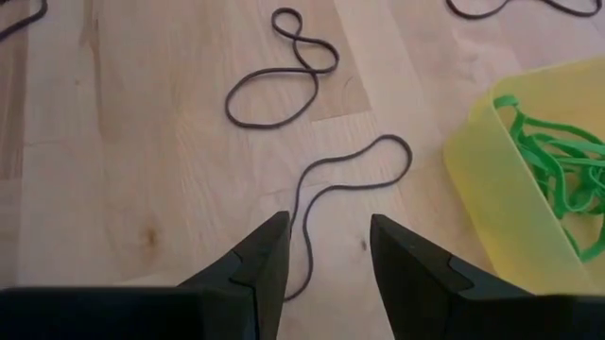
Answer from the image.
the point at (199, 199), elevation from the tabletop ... 0 mm
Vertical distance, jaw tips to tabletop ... 87 mm
